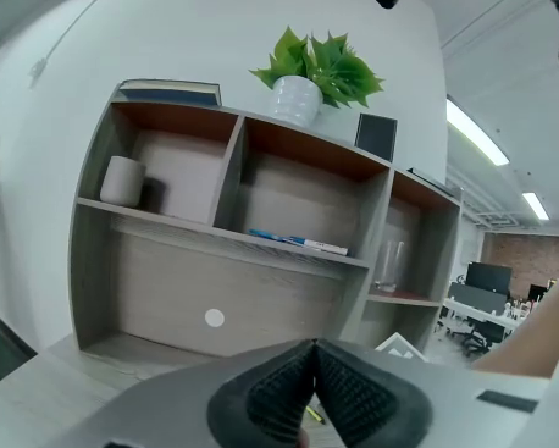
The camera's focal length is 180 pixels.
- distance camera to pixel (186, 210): 43 centimetres
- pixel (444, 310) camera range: 210 centimetres
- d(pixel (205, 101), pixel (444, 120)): 80 centimetres
